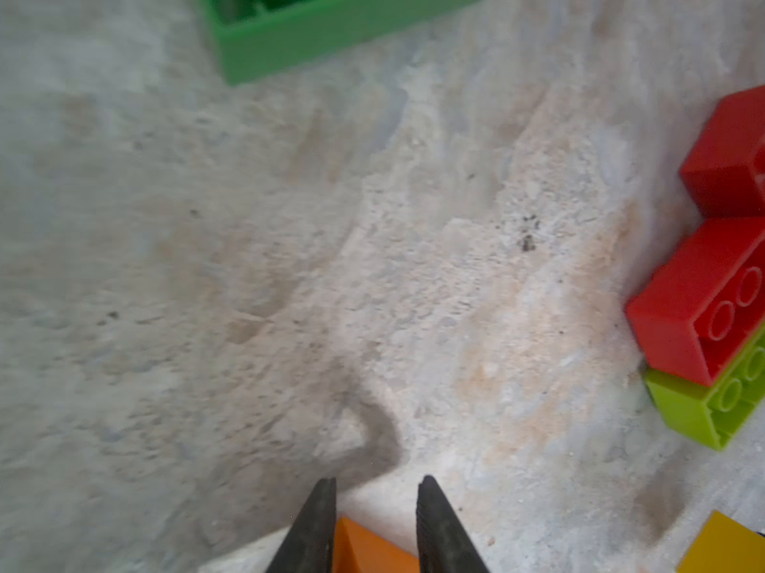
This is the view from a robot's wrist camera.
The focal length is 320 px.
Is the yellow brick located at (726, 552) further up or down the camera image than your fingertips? The yellow brick located at (726, 552) is further down in the camera image.
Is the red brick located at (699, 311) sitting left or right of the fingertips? Right, I think.
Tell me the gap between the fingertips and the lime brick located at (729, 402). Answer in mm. Roughly 138 mm.
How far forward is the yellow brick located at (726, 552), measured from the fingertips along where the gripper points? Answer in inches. Approx. 1.0 in.
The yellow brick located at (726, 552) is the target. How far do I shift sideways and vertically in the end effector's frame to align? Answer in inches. It's 6.6 in to the right and 3.2 in down.
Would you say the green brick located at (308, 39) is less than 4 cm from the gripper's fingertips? no
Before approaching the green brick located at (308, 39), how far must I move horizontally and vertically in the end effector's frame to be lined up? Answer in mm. The alignment correction needed for the green brick located at (308, 39) in the end effector's frame is 13 mm to the left and 102 mm up.
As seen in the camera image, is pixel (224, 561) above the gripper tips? No.
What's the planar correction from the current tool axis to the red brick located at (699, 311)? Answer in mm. Aligning the claw with the red brick located at (699, 311) in the tool frame takes 101 mm to the right and 40 mm up.
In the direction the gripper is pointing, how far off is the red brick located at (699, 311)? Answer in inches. 1.1 in from the fingertips.
